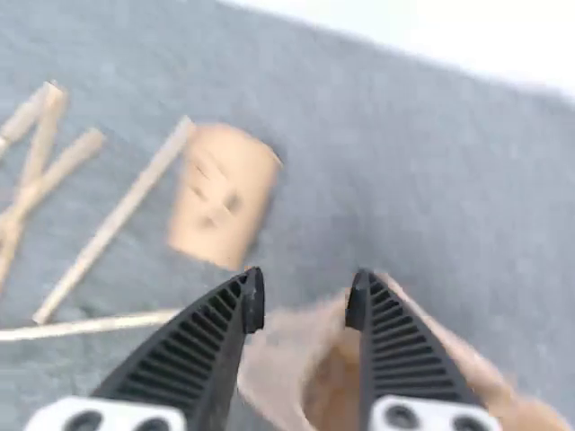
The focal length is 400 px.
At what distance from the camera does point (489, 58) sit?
0.469m

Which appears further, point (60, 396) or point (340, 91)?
point (340, 91)

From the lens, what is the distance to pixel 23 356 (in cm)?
27.1

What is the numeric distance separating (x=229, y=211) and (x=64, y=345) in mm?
146

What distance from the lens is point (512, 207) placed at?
43.3cm

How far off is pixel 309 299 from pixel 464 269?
16.0 cm

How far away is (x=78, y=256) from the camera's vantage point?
0.982 feet

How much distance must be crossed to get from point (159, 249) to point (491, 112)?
1.290 feet

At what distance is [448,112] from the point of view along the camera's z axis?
0.450 meters

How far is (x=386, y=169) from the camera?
1.321 ft

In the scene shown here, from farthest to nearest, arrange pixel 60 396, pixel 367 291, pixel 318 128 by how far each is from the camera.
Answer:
pixel 318 128 > pixel 60 396 > pixel 367 291

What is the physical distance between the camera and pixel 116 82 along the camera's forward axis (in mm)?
349

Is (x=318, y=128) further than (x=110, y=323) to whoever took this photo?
Yes

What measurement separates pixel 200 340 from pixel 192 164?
0.205 meters

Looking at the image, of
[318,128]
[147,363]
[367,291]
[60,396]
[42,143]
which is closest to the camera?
[147,363]

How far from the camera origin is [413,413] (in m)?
0.072

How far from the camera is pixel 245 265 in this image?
333mm

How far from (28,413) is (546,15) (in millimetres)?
562

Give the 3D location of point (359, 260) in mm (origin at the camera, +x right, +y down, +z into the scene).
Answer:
(57, 40, 363)

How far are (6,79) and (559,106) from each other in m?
0.589

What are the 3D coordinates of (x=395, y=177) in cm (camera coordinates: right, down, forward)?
(9.9, -3.9, 40.2)

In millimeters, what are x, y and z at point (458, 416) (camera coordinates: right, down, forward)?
(29, 35, 72)

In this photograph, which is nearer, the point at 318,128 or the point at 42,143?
the point at 42,143
